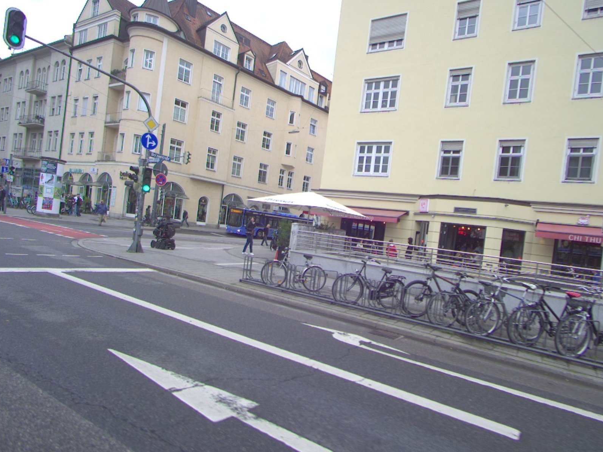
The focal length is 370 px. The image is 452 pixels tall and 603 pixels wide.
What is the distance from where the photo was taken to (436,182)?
1948cm

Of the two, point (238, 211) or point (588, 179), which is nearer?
point (588, 179)

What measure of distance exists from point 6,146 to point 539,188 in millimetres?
62348

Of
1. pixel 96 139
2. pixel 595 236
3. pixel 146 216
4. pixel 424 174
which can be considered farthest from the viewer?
pixel 96 139

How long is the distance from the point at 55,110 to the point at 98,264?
43.6 meters

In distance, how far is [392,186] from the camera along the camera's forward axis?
20.9 m

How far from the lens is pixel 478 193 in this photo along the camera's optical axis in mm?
18253

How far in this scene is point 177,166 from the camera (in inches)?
1491

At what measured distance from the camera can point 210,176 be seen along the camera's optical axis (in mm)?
39767

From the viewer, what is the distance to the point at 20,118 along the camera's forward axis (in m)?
50.4

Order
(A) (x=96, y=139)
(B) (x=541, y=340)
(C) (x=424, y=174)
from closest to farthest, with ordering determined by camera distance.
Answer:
(B) (x=541, y=340) → (C) (x=424, y=174) → (A) (x=96, y=139)

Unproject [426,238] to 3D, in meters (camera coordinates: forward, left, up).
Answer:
(18.72, -6.44, -0.63)

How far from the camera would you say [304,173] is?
165 feet

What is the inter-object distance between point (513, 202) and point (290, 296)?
43.4ft

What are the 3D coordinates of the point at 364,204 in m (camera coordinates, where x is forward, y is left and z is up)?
(21.67, -3.70, 1.21)

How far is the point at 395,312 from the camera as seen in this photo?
8.29 meters

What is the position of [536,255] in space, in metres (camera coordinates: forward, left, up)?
(16.61, -10.90, -1.30)

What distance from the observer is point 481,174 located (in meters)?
18.3

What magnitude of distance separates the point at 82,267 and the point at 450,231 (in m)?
18.4

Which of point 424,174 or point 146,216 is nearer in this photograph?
point 424,174

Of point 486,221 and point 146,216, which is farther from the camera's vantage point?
point 146,216

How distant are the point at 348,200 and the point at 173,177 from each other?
72.3 feet

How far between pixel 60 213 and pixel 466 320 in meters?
30.7
